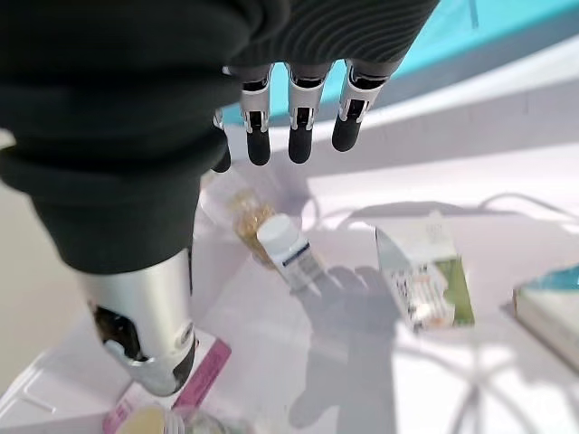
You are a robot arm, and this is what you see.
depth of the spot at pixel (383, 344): 20.0 cm
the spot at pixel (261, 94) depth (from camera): 10.9 cm
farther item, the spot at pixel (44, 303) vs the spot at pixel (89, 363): the spot at pixel (44, 303)
